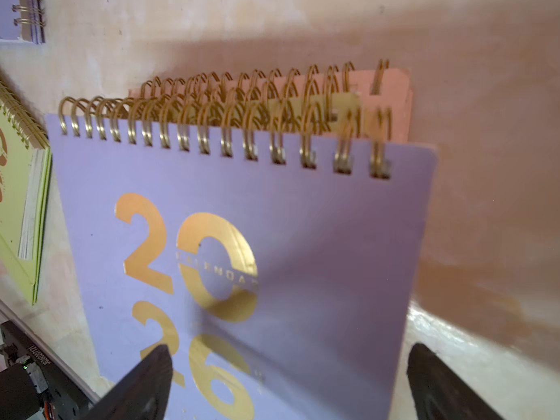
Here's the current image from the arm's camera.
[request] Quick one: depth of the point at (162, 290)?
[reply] 114mm.
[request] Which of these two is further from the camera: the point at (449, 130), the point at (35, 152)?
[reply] The point at (35, 152).
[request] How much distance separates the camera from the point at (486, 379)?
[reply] 106mm.
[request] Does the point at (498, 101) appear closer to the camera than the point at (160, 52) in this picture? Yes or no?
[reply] Yes.
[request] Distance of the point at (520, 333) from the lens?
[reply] 98mm.
